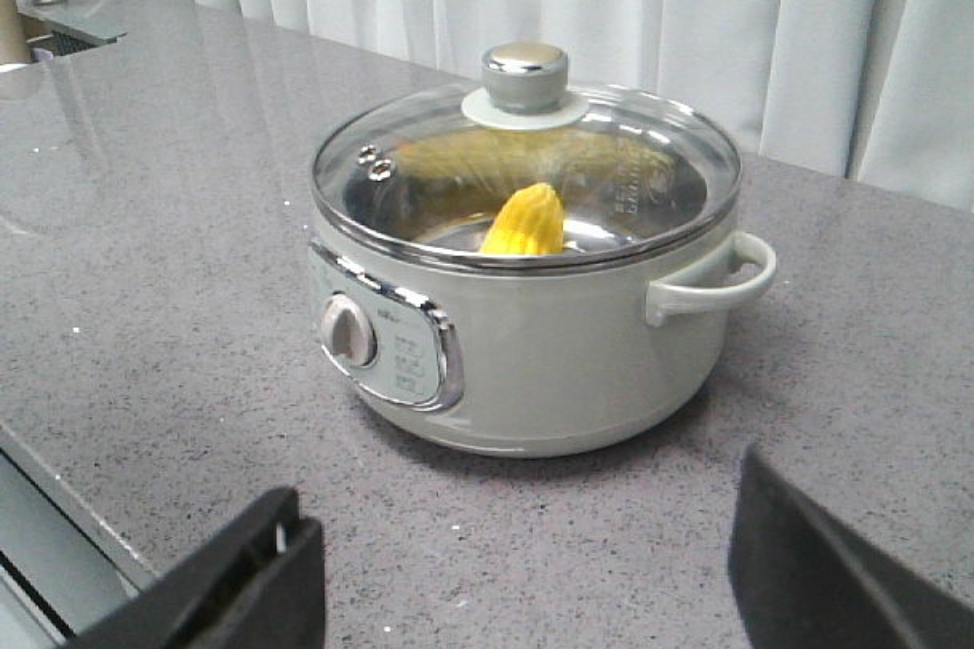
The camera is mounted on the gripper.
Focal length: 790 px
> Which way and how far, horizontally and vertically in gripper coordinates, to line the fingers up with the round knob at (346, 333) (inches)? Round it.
Shift 3 inches left and 3 inches down.
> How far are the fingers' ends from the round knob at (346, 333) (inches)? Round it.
Around 12 inches, I'd say.
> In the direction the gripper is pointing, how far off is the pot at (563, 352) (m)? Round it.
The pot at (563, 352): 0.25 metres.
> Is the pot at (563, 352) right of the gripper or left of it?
Going by the photo, right.
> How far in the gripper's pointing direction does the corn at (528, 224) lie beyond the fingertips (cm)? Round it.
Something like 36 centimetres.
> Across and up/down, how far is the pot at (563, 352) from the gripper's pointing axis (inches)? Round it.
You'd move 1 inch right and 3 inches down.
